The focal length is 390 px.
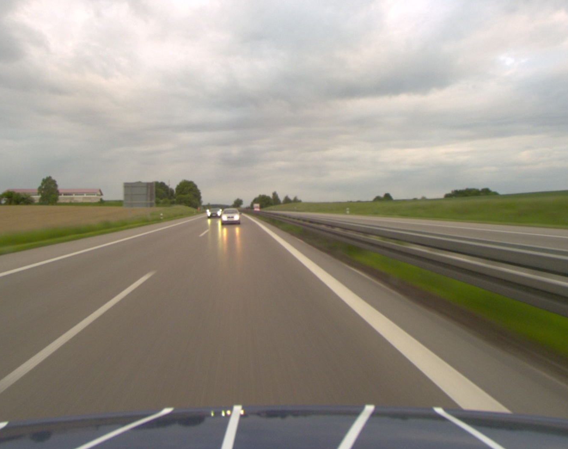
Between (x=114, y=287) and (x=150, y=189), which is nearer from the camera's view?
(x=114, y=287)

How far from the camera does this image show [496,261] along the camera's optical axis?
9.43 metres

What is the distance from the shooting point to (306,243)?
53.5ft

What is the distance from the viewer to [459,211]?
41.6m

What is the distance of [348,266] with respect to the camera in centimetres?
1023

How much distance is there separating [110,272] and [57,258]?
4.79m

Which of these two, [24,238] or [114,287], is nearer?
[114,287]

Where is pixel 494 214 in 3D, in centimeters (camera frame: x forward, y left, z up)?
(3460, -1693, 85)

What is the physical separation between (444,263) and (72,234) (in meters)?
22.3

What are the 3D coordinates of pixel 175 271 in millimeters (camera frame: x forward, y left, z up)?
(10016, 2908, -1226)

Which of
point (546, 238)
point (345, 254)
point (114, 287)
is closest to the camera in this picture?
point (114, 287)

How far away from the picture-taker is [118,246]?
56.3ft

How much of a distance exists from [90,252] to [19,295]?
7843 mm

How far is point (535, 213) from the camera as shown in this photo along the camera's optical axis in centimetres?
3198

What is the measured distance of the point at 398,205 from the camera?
202 feet

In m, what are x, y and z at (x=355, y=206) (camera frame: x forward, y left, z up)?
(81.97, -13.72, 3.78)

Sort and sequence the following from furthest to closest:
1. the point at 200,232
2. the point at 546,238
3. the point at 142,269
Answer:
the point at 200,232, the point at 546,238, the point at 142,269

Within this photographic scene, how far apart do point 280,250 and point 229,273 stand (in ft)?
15.1

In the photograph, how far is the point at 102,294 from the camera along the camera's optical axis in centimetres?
738

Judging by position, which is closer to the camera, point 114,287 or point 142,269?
point 114,287

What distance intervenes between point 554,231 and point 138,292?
936 inches

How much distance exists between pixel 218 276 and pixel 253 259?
272 cm

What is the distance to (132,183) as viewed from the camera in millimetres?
48173
